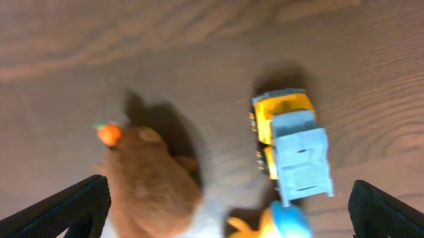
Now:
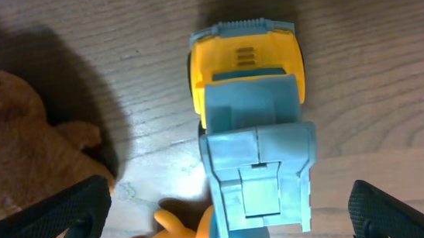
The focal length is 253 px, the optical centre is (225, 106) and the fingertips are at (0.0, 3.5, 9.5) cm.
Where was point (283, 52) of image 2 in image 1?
[303, 101]
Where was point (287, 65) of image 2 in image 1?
[307, 107]
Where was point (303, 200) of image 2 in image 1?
[326, 177]
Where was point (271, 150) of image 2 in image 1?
[307, 142]
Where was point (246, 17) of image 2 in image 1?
[280, 88]
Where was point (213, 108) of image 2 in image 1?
[276, 127]
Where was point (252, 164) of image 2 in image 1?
[298, 150]
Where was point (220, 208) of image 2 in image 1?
[283, 184]
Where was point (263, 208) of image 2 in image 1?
[306, 184]
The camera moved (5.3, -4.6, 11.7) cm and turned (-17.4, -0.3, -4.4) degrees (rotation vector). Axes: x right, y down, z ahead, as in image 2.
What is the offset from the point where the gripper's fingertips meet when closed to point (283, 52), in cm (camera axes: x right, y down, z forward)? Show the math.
Match in image 1: (303, 101)
Lens distortion: small
Corrected for the turn = (303, 101) rotated by (17.4, 0.3, 4.4) degrees = (312, 28)
Shift in x = 312 - 283 = 29 px
Pixels from centre = 312 - 225 = 87 px
Depth = (focal length × move right - pixels from centre × move ahead) / shift = (253 × 5.3 - 87 × 11.7) / 29 = (1340.9 - 1017.9) / 29 = 323 / 29 = 11.1 cm
Right of the camera = (x - centre x) × depth / focal length = (283 - 225) × 11.1 / 253 = 2.5 cm
Down from the camera = (y - centre y) × depth / focal length = (52 - 106) × 11.1 / 253 = -2.4 cm
Offset = (right, down, depth) - fingertips = (2.5, -2.4, 11.1) - (0.0, 3.5, 9.5) = (2.5, -5.9, 1.6) cm
Is that point where the fingertips would close? no
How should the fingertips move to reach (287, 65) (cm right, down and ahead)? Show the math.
Match in image 1: (307, 107)
Lens distortion: small
Corrected for the turn = (307, 107) rotated by (17.4, 0.3, 4.4) degrees = (315, 35)
Shift in y = 35 - 65 = -30 px
Pixels from centre = 35 - 106 = -71 px
Depth = (focal length × move down - pixels from centre × move ahead) / shift = (253 × (-4.6) - (-71) × 11.7) / (-30) = (-1163.8 - (-830.7)) / (-30) = -333.1 / (-30) = 11.1 cm
Right of the camera = (x - centre x) × depth / focal length = (287 - 225) × 11.1 / 253 = 2.7 cm
Down from the camera = (y - centre y) × depth / focal length = (65 - 106) × 11.1 / 253 = -1.8 cm
Offset = (right, down, depth) - fingertips = (2.7, -1.8, 11.1) - (0.0, 3.5, 9.5) = (2.7, -5.3, 1.6) cm
Is that point where the fingertips would close? no
